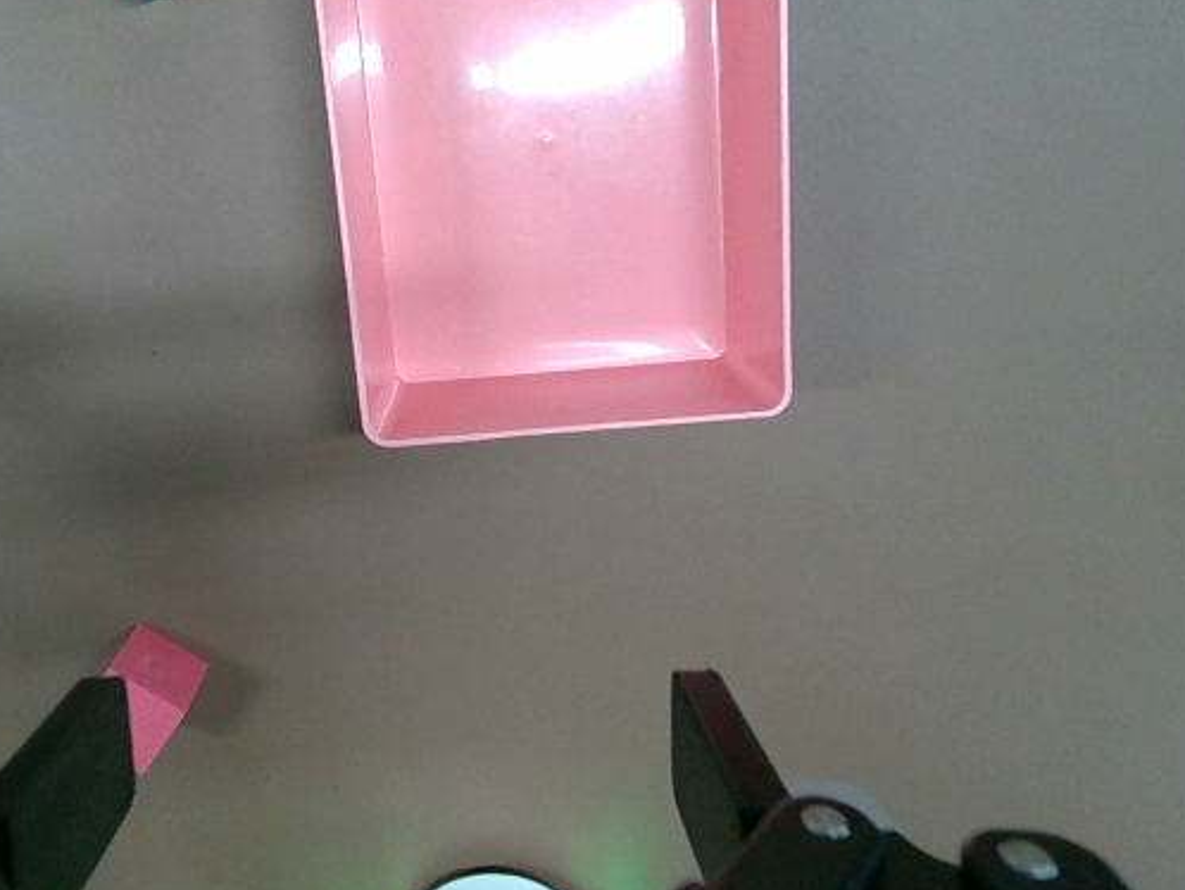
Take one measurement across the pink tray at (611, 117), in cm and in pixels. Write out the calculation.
Actual span ≈ 24.2 cm
Endpoints: (335, 144), (785, 101)
Span in the image = √((785 - 335)² + (144 - 101)²) = 452 px
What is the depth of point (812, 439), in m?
0.61
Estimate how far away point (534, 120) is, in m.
0.57
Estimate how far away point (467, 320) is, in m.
0.60
